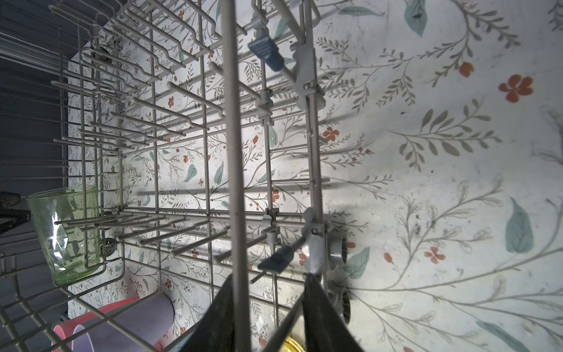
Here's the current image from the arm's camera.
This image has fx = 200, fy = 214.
Give the distance from the end effector fingertips to the green cup at (x=55, y=206).
(A) 41.6 centimetres
(B) 368.6 centimetres
(C) 178.1 centimetres
(D) 86.1 centimetres
(A) 41.6 centimetres
